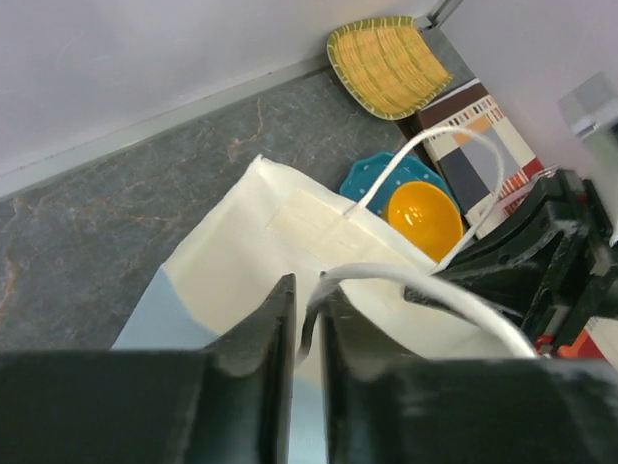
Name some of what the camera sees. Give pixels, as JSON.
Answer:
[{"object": "white string handle", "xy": [435, 291]}]

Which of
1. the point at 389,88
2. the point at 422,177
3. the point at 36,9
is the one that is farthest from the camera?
the point at 389,88

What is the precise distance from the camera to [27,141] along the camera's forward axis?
1.287ft

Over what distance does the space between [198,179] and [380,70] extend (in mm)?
352

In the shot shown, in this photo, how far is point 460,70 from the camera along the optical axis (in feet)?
2.34

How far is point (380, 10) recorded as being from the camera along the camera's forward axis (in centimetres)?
61.8

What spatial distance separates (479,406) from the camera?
31 mm

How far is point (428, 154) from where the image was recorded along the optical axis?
609mm

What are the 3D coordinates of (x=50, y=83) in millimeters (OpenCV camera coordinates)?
(-231, -133, 347)

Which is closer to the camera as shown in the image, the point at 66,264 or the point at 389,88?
the point at 66,264

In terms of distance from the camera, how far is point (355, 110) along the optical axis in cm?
59.3

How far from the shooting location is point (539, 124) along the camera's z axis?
0.72m

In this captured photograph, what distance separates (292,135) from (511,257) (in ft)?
1.21

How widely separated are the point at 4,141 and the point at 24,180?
0.04 metres

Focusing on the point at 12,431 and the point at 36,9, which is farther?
the point at 36,9

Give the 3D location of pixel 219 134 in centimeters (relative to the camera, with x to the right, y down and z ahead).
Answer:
(-11.4, -12.4, 49.9)

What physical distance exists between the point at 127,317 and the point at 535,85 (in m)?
0.75

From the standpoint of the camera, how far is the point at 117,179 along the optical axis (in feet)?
1.43
